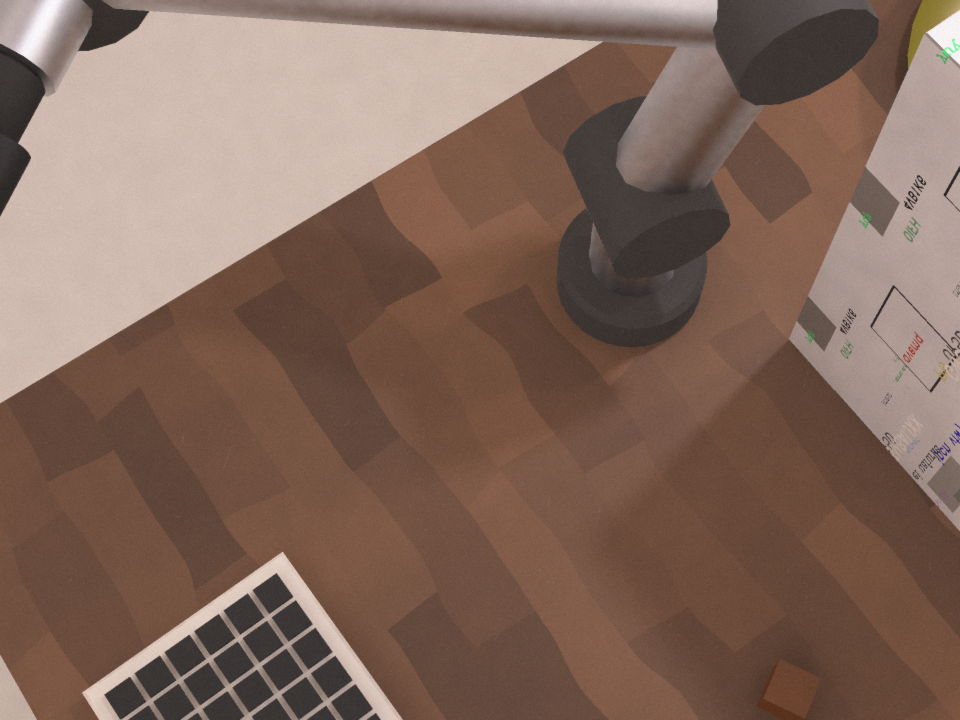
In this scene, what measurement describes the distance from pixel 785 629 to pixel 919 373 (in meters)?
0.161

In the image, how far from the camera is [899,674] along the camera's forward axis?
32.24 inches

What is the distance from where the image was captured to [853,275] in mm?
780

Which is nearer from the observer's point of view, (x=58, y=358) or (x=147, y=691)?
(x=147, y=691)

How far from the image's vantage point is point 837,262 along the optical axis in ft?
2.581

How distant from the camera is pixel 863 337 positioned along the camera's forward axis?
81.1 centimetres

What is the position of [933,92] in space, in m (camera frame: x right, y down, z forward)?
(0.189, -0.112, 0.627)

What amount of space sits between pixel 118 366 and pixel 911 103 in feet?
1.594

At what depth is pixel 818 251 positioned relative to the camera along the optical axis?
3.013 feet

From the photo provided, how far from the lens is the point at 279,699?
80.4cm

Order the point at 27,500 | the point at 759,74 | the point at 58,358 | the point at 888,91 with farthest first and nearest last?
1. the point at 58,358
2. the point at 888,91
3. the point at 27,500
4. the point at 759,74

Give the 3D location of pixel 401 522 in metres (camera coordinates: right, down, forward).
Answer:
(-0.045, 0.093, 0.856)

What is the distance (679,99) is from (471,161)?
0.253 metres

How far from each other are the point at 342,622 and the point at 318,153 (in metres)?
1.067

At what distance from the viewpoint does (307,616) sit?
0.818 metres

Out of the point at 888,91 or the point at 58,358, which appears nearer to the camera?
the point at 888,91

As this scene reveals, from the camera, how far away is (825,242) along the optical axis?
3.021ft

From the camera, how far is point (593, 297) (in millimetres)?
870

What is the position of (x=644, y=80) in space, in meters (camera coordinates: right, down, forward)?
(0.106, -0.180, 0.967)

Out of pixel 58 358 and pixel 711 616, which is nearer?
pixel 711 616

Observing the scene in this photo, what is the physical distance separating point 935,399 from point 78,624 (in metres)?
0.480

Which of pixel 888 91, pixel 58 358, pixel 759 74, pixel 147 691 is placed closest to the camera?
pixel 759 74

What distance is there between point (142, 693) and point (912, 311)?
0.449m
